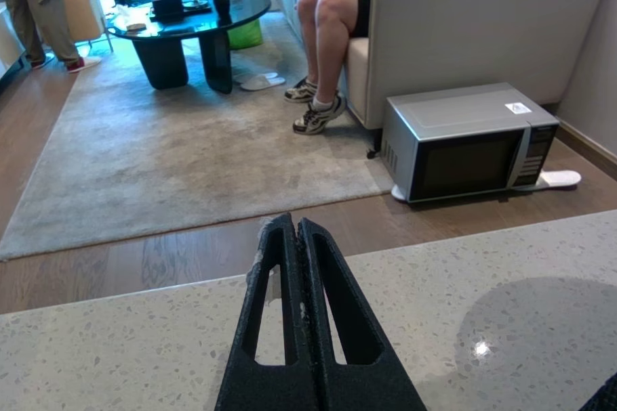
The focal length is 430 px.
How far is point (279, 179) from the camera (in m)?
1.89
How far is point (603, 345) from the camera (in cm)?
21.2
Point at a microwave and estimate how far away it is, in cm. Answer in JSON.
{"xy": [469, 136], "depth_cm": 145.4}
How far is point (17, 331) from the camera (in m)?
0.26
